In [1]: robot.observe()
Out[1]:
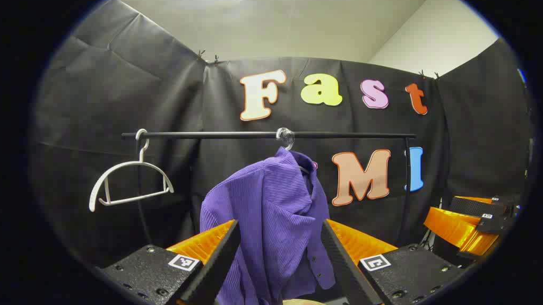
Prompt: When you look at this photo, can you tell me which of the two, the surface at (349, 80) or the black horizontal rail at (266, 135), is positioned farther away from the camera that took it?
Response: The surface at (349, 80).

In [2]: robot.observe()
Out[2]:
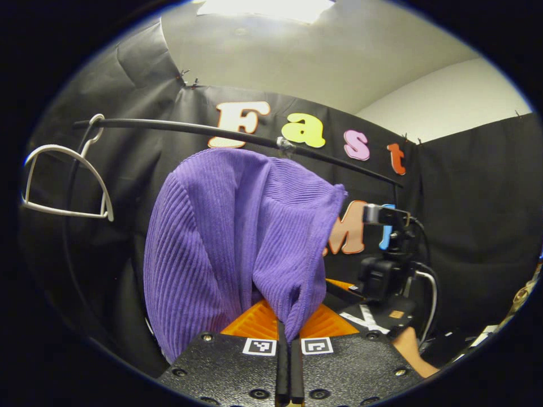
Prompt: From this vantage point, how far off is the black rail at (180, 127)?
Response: 23 cm.

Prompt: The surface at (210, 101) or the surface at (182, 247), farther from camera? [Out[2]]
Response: The surface at (210, 101).

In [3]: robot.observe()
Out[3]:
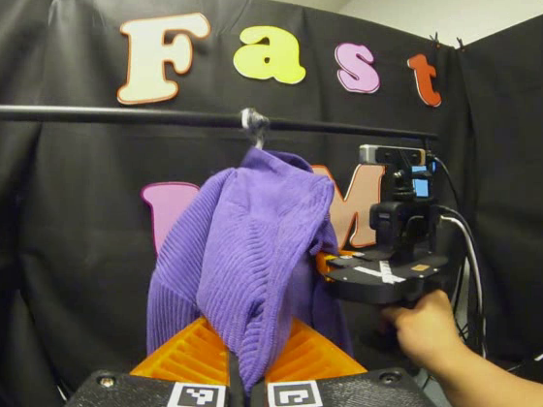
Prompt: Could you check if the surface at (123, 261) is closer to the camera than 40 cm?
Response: No.

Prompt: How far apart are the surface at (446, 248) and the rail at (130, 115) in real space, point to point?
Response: 100 cm.

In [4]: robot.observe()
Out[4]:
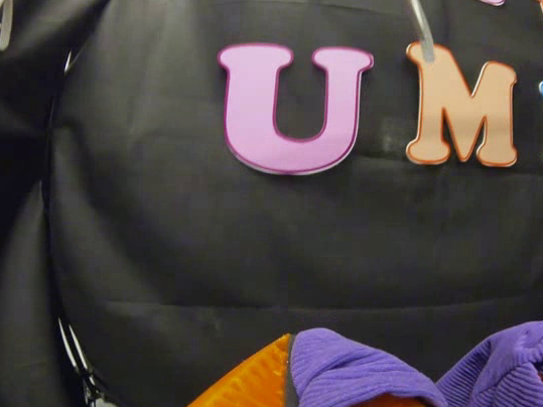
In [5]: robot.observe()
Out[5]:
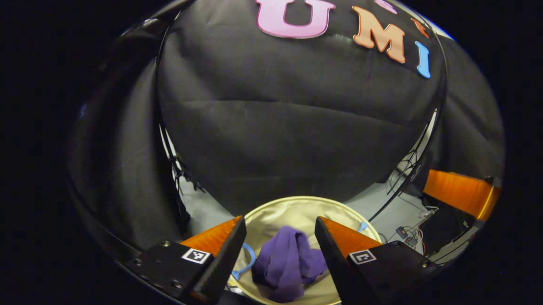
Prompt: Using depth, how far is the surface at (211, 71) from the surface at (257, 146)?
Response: 34 cm.

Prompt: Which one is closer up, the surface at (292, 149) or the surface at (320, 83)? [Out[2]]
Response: The surface at (292, 149).

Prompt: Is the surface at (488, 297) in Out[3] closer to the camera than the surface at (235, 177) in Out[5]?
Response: No.

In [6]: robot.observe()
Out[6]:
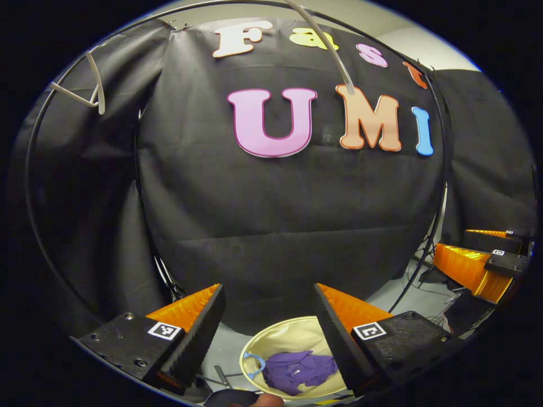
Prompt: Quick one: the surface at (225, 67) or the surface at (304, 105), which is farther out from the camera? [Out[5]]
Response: The surface at (304, 105).

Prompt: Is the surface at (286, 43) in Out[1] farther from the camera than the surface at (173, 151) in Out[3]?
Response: Yes.

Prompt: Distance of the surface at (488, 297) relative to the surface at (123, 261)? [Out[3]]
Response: 110 cm.

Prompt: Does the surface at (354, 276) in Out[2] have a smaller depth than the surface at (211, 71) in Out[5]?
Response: No.

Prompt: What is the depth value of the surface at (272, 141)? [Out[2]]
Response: 30 cm.

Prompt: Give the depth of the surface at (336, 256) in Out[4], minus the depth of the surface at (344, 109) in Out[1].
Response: -22 cm.

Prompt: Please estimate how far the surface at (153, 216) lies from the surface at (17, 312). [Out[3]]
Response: 46 cm.

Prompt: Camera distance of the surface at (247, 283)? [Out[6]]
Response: 64 cm.

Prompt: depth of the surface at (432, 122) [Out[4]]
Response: 54 cm.

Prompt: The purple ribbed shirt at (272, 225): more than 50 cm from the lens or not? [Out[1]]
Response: No.

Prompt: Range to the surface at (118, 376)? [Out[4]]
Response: 55 cm.

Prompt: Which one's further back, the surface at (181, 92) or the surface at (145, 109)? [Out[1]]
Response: The surface at (181, 92).

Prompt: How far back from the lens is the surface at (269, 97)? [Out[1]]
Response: 82 cm.

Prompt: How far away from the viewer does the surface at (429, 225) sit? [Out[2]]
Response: 65 cm.

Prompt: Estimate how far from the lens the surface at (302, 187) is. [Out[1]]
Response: 28 cm.

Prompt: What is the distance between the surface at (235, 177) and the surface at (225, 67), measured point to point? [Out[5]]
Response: 49 cm.

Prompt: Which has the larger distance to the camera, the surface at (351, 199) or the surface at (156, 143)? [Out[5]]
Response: The surface at (351, 199).

